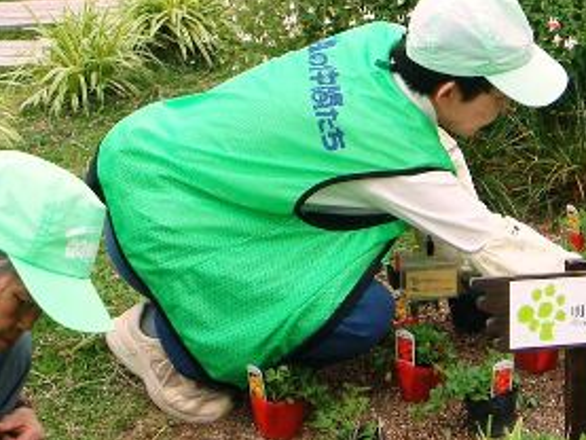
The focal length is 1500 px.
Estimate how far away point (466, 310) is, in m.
4.05
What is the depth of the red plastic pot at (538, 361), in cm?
384.8
